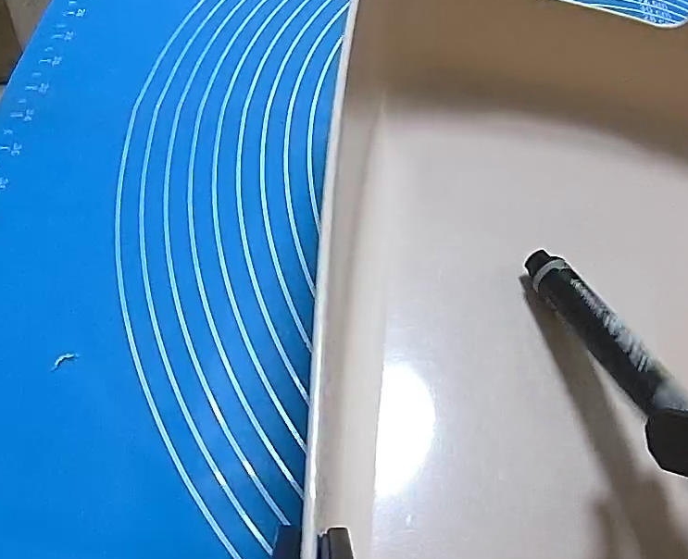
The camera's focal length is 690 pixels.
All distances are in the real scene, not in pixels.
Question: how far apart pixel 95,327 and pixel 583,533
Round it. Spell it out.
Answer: nineteen centimetres

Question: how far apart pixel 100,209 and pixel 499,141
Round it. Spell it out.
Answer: seventeen centimetres

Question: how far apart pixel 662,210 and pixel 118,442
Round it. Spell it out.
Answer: twenty-five centimetres

